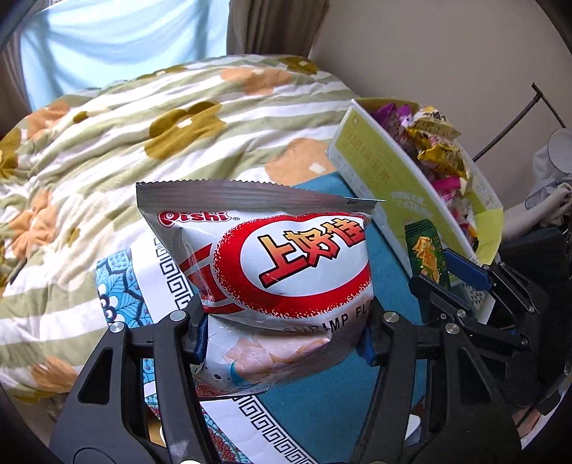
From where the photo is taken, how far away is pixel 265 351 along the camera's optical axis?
0.252 feet

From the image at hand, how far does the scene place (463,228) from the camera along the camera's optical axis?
255 millimetres

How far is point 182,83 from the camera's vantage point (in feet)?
2.17

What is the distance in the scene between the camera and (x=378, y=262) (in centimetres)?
30.7

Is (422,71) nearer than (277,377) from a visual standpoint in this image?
No

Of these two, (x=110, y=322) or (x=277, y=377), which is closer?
(x=277, y=377)

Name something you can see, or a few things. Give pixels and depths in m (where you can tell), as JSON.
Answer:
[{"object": "white-and-red shrimp chip bag", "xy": [282, 271], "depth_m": 0.082}, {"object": "blue cloth", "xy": [321, 410]}]

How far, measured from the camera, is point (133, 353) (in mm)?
61

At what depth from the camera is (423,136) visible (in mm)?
266

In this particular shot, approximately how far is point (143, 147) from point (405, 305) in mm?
731

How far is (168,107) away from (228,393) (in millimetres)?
783

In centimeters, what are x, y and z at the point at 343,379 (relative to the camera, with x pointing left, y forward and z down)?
(-7.1, 21.4, 20.1)

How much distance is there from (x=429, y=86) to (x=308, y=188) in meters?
0.87

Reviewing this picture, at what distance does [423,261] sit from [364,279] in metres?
0.11

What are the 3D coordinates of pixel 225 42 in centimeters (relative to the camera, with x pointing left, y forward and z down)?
(36.1, 97.3, -106.1)

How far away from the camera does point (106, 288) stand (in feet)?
0.66

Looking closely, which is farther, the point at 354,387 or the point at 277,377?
the point at 354,387

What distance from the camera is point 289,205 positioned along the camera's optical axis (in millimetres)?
106
